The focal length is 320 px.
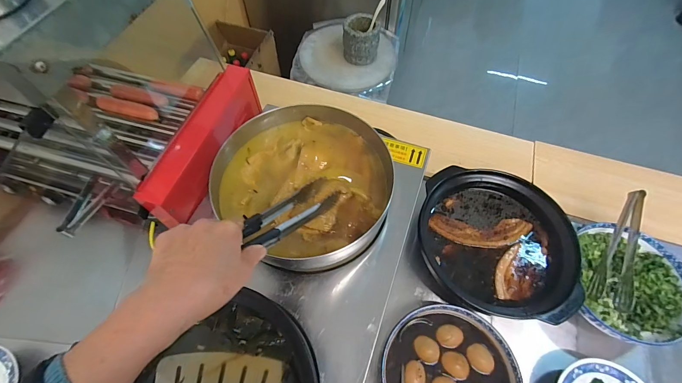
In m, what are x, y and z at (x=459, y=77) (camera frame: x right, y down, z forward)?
(0.775, -0.745, 2.054)

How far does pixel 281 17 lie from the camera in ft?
5.111

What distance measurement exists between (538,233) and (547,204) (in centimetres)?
6.7

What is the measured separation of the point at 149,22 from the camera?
3.557ft

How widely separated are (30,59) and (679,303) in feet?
3.311

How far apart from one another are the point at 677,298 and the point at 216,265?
2.564 feet

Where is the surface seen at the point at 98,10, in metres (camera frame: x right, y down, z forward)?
(-0.290, -0.217, 0.385)

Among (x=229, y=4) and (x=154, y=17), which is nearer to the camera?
(x=154, y=17)

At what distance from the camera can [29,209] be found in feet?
2.844

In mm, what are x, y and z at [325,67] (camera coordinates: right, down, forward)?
(-58, -491, 1255)

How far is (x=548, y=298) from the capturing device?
543 mm

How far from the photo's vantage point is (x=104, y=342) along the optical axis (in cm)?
23.8

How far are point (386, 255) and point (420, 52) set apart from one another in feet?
6.969

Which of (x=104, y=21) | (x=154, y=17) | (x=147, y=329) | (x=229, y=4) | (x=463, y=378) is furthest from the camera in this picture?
(x=229, y=4)

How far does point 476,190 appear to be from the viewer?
26.98 inches

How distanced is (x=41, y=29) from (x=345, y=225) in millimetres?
435

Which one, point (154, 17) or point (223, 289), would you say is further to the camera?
point (154, 17)

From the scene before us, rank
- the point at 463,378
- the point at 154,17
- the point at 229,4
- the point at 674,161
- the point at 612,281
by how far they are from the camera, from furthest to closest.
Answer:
the point at 674,161 > the point at 229,4 > the point at 154,17 > the point at 612,281 > the point at 463,378

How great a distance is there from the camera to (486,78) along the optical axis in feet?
6.570

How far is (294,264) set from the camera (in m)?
0.523

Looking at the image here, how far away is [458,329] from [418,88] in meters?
1.764

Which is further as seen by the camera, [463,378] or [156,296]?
[463,378]

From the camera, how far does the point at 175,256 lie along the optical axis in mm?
288
